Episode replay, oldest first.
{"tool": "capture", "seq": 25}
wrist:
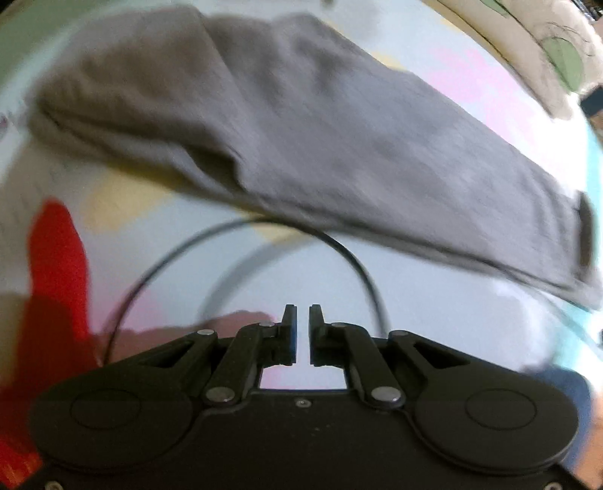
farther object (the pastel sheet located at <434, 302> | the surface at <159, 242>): pastel sheet located at <434, 302>
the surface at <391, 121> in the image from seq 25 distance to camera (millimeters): 262
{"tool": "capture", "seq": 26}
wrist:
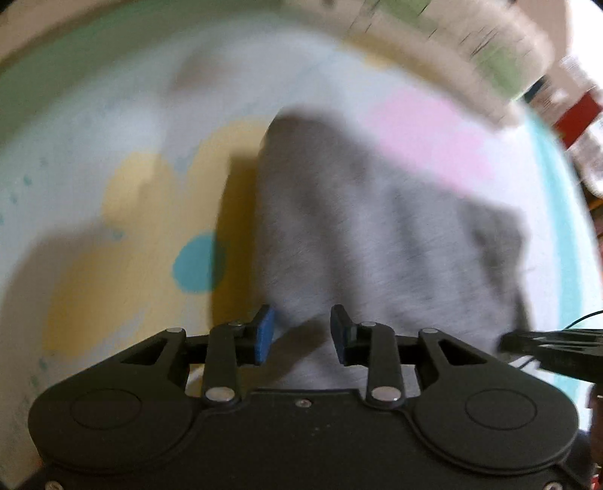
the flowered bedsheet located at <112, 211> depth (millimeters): 193
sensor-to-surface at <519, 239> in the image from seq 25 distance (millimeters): 286
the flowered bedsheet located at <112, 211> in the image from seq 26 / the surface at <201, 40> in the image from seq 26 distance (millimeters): 361
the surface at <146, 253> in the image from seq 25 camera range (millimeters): 173
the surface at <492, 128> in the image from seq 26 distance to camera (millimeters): 510
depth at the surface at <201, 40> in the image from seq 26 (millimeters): 355
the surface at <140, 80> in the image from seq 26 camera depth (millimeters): 275
